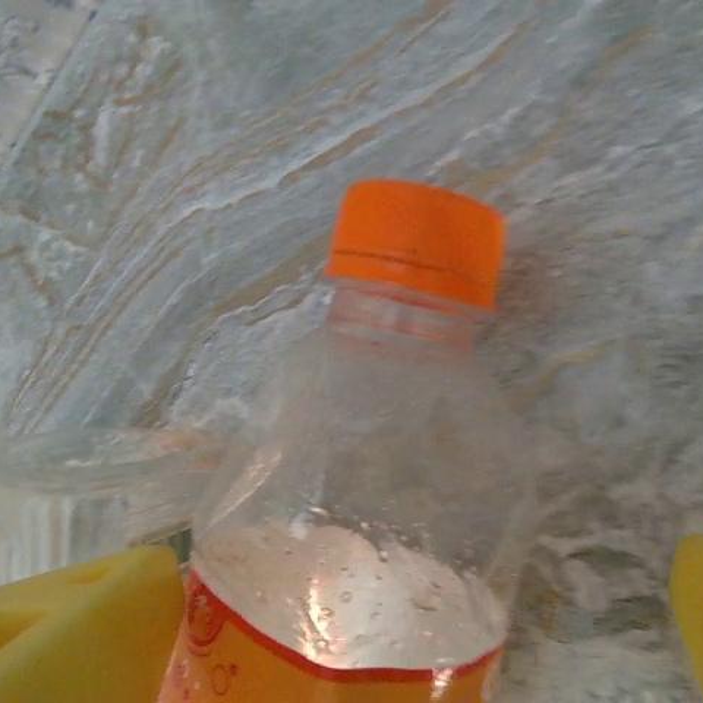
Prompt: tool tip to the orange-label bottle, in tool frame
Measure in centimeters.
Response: Left: 2.8 centimeters, down: 0.3 centimeters, back: 1.5 centimeters

